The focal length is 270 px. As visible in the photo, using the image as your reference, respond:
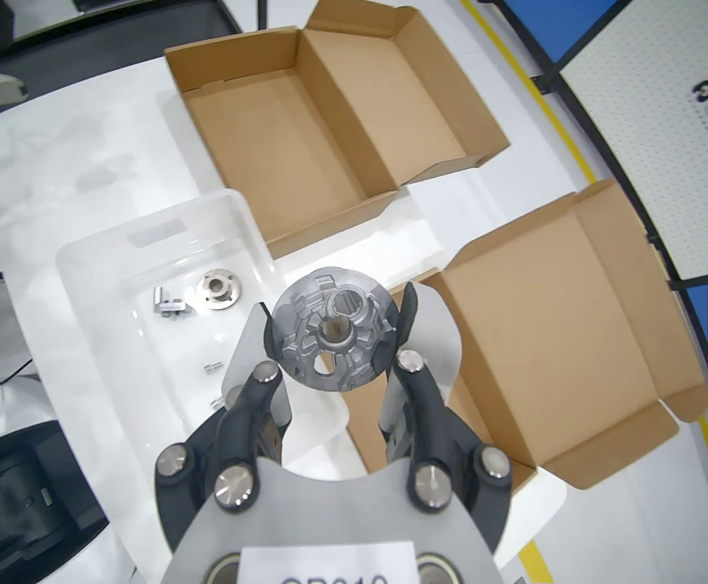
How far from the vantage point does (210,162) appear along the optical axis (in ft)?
1.266

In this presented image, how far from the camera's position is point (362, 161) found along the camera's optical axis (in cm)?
41.7

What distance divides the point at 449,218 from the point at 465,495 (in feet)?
3.821

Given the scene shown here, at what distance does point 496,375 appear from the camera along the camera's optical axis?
0.360 m

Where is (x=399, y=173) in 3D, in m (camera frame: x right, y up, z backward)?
(0.074, 0.169, -0.388)

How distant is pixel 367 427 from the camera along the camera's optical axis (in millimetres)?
367

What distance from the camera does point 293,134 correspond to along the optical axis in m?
0.428

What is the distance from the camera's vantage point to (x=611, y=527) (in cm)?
103.6

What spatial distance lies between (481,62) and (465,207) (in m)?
0.835

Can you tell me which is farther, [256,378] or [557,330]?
[557,330]

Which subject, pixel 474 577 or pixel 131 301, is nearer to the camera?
pixel 474 577

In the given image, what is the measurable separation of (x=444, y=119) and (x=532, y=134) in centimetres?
120.8

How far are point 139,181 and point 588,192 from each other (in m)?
0.607

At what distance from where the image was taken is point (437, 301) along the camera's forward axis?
0.104 m

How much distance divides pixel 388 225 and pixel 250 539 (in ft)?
1.413

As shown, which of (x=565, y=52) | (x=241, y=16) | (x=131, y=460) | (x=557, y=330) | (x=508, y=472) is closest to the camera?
(x=508, y=472)

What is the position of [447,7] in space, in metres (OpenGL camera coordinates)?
(0.519, 1.481, -1.265)

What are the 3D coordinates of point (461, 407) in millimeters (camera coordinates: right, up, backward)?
(174, -185, -406)

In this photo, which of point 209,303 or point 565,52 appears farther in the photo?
point 565,52

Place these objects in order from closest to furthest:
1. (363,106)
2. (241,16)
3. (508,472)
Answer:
(508,472)
(363,106)
(241,16)

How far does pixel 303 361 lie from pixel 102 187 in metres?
0.432

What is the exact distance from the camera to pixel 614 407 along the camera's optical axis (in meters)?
0.338

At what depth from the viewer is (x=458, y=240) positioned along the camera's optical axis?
1.087 metres
